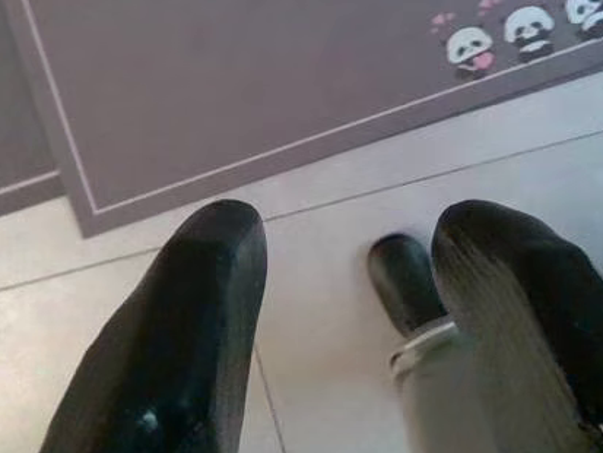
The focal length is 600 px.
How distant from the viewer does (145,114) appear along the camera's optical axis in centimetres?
65.2

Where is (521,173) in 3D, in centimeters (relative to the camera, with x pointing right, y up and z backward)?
(23.4, 5.7, -62.4)

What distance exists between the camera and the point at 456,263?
92 millimetres

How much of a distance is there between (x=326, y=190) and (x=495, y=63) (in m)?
0.224

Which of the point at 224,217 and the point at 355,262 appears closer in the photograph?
the point at 224,217

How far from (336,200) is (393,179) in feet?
0.217

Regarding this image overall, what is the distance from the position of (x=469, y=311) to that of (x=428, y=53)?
57.2cm

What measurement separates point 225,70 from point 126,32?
0.389 ft

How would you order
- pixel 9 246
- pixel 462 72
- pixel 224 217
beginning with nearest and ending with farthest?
pixel 224 217, pixel 462 72, pixel 9 246

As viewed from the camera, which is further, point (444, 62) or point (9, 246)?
point (9, 246)

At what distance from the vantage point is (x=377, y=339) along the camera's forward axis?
2.175 feet

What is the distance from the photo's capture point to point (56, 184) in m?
0.674

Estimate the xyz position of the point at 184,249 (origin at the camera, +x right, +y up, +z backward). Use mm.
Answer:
(-15, -3, -77)

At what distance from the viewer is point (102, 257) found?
2.239 feet

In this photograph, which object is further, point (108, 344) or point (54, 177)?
point (54, 177)

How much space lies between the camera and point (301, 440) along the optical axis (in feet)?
2.258

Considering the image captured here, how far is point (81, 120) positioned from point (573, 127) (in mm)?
535

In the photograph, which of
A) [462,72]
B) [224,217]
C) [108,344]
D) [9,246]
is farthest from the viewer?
[9,246]

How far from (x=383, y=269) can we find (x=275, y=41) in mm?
270

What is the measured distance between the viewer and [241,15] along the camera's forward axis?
62.8 cm

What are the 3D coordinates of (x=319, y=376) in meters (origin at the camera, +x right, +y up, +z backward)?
(0.019, -0.166, -0.676)

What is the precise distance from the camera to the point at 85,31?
646mm

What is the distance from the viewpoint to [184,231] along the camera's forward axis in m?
0.084
